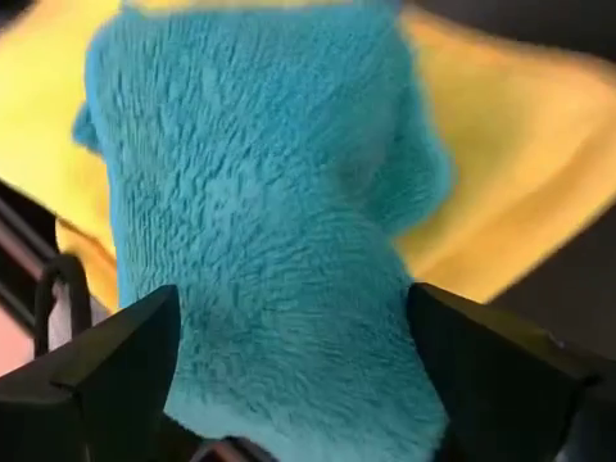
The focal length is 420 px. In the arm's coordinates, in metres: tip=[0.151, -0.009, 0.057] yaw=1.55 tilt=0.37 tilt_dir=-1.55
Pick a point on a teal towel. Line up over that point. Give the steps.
Teal towel: at (263, 220)
Spot straight below the gripper: (292, 307)
Offset right in the picture ≈ -0.010 m
Offset up in the picture ≈ 0.021 m
Picture right, in the arm's axes = (cos(yaw), sin(yaw)) = (cos(1.55), sin(1.55)) = (0.021, 1.000)
Picture up, in the arm's axes = (-sin(yaw), cos(yaw)) = (-1.000, 0.021)
Move = offset right × picture right + offset up × picture up = -0.010 × (0.021, 1.000) + 0.021 × (-1.000, 0.021) = (-0.021, -0.010) m
Target = tip + move = (0.151, -0.009) + (-0.021, -0.010) = (0.130, -0.019) m
Length of the move = √((-0.021)² + (-0.010)²) = 0.023 m
Lined up before the move (within 0.02 m)? 0.023 ≥ 0.02, so no
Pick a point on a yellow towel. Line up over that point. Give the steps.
Yellow towel: at (507, 180)
Spot straight below the gripper: (292, 307)
Offset right in the picture ≈ 0.054 m
Offset up in the picture ≈ 0.025 m
Picture right, in the arm's axes = (cos(yaw), sin(yaw)) = (cos(1.55), sin(1.55)) = (0.021, 1.000)
Picture up, in the arm's axes = (-sin(yaw), cos(yaw)) = (-1.000, 0.021)
Move = offset right × picture right + offset up × picture up = 0.054 × (0.021, 1.000) + 0.025 × (-1.000, 0.021) = (-0.024, 0.055) m
Target = tip + move = (0.151, -0.009) + (-0.024, 0.055) = (0.127, 0.046) m
Length of the move = √((-0.024)² + 0.055²) = 0.060 m
Lined up before the move (within 0.02 m)? 0.060 ≥ 0.02, so no
